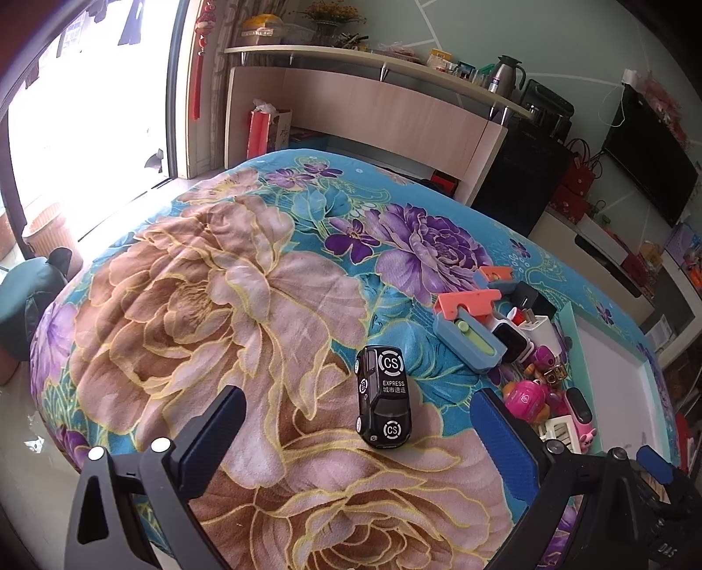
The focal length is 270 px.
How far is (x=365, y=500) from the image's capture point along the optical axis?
0.442 ft

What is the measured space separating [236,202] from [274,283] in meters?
0.132

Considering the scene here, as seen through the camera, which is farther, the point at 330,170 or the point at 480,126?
the point at 480,126

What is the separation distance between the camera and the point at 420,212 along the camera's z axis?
38.9 centimetres

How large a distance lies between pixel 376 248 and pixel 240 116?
132.2 cm

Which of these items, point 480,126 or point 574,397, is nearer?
point 574,397

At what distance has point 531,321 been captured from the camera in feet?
0.793

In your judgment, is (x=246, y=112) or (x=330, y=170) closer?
(x=330, y=170)

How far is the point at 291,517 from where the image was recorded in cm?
12.0

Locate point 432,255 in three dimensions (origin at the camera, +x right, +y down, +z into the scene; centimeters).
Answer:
(9.4, -6.6, 31.8)

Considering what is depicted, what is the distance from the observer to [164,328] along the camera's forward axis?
16.7 centimetres

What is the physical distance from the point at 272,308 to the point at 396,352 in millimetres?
103

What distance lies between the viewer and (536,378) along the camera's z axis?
8.18 inches

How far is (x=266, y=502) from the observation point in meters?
0.122

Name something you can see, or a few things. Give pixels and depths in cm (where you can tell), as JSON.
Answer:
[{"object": "bright window", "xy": [88, 110]}, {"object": "black toy car", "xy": [385, 409], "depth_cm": 15.9}]

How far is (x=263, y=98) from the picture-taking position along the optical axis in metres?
1.081

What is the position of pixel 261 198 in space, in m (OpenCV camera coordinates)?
(-0.116, -0.136, 0.296)

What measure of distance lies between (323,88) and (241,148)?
58.5cm
